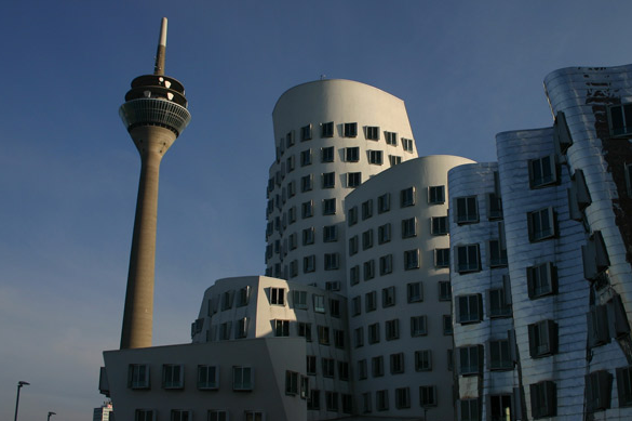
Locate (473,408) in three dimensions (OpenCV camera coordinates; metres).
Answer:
(9.30, 11.67, 45.62)

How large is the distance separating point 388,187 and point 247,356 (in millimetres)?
21827

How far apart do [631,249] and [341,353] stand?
37.1m

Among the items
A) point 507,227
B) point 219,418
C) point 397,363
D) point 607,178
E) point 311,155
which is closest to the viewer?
point 607,178

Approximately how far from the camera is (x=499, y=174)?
4150cm

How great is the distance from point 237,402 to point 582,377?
23.2 m

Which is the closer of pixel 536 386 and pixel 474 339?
pixel 536 386

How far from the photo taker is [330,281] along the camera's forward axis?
71.4 metres

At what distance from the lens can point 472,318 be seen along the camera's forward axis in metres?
45.5

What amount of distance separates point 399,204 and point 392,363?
12958 millimetres

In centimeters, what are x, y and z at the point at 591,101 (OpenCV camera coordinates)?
(1265, -502, 3526)

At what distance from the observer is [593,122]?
3488 centimetres

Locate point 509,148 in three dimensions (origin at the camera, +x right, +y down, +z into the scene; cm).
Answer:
(1020, -326, 4083)

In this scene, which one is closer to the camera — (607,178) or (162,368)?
(607,178)

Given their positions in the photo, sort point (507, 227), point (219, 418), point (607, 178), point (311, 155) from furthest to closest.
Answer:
point (311, 155) > point (219, 418) > point (507, 227) > point (607, 178)

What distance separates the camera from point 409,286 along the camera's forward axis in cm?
6219

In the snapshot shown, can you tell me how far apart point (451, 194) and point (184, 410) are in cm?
2129

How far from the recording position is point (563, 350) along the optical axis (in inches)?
1416

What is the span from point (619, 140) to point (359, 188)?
1427 inches

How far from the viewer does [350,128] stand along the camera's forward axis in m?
76.4

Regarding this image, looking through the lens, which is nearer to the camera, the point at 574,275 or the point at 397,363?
the point at 574,275

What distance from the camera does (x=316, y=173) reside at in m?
75.8

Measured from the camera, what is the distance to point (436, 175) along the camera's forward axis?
6383 cm
